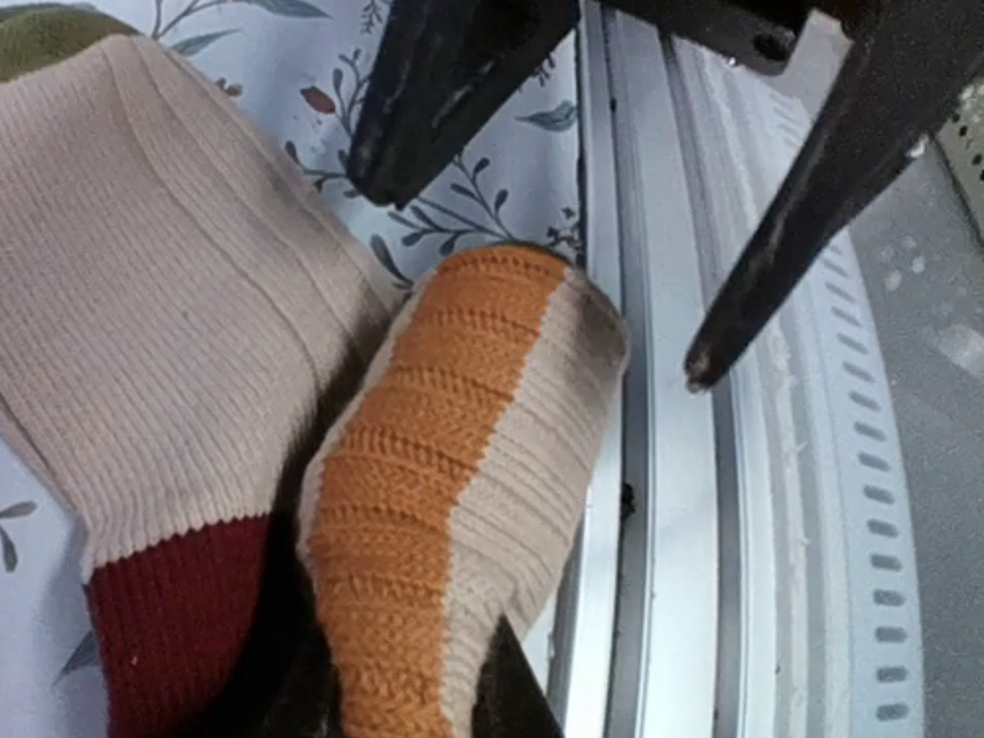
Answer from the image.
> In the wrist image, what vertical offset does the sock located at <135, 285> have from the end effector's pointing axis, in centimetres?
Nudge it 3.8 cm up.
> How far is the sock located at <135, 285> from where the picture was taken, in centimetres?
The depth is 11.7 cm.
> Please report the left/right offset of the sock located at <135, 285> from the gripper. (Unit: centimetres)
Estimate: 5.1 cm left.
